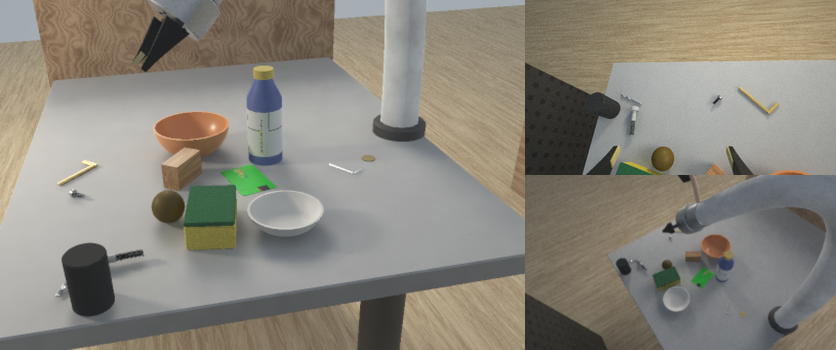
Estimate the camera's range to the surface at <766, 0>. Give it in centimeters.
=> approximately 134.4 cm
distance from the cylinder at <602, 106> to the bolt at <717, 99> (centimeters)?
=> approximately 23.2 cm
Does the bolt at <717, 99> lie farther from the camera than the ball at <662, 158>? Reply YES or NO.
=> YES
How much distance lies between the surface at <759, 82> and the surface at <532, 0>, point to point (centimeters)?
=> approximately 277.6 cm
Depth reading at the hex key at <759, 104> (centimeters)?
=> approximately 33.4 cm
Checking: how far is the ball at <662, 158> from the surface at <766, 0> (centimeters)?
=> approximately 149.6 cm
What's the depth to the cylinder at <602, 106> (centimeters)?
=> approximately 34.2 cm
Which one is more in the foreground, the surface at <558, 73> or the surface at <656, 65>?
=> the surface at <656, 65>
